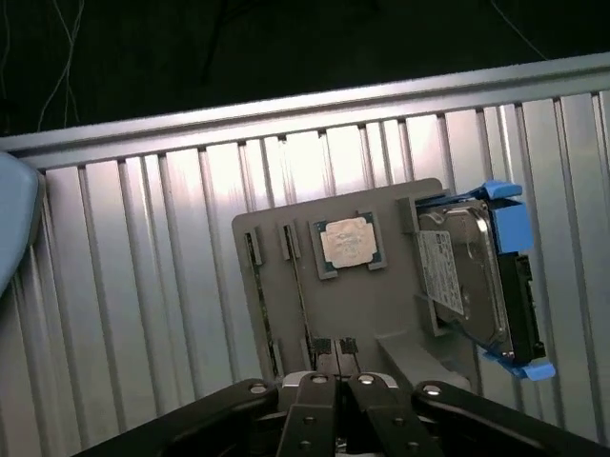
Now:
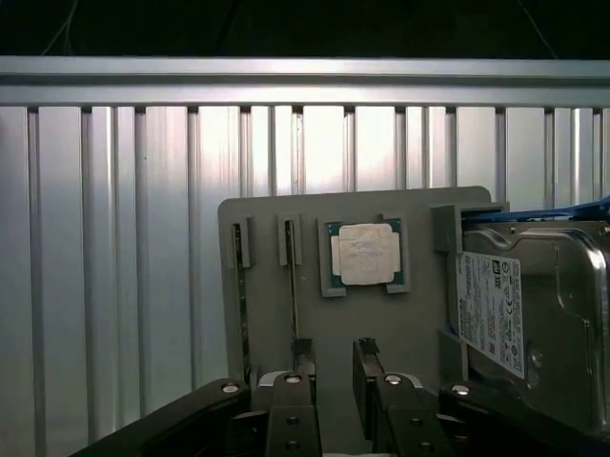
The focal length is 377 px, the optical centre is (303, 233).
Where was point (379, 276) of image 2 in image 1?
[361, 258]
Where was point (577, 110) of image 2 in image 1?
[501, 107]
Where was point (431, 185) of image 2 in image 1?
[394, 181]
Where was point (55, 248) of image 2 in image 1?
[112, 270]
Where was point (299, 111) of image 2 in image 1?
[283, 139]
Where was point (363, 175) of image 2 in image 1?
[340, 181]
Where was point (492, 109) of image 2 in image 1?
[433, 115]
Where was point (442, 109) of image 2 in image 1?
[394, 121]
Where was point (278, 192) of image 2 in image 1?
[276, 204]
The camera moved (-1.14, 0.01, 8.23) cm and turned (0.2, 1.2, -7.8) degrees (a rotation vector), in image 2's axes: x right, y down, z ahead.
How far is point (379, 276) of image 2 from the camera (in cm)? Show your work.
Same point in image 1: (361, 258)
Lens distortion: small
Corrected for the turn = (361, 258) rotated by (-0.2, -1.2, 7.8) degrees = (349, 266)
Disparity in x = 349 − 379 = -30 px
Pixels from centre = 349 − 303 = 46 px
Depth = (focal length × move right − pixels from centre × move ahead) ÷ disparity = (377 × (-1.14) − 46 × 8.23) ÷ (-30) = (-429.78 − 378.58) ÷ (-30) = -808.36 ÷ (-30) = 26.9 cm
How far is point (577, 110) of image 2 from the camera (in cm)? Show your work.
Same point in image 1: (501, 107)
Lens distortion: small
Corrected for the turn = (501, 107) rotated by (-0.2, -1.2, 7.8) degrees = (506, 137)
Disparity in x = 506 − 577 = -71 px
Pixels from centre = 506 − 303 = 203 px
Depth = (focal length × move right − pixels from centre × move ahead) ÷ disparity = (377 × (-1.14) − 203 × 8.23) ÷ (-71) = (-429.78 − 1670.69) ÷ (-71) = -2100.47 ÷ (-71) = 29.6 cm
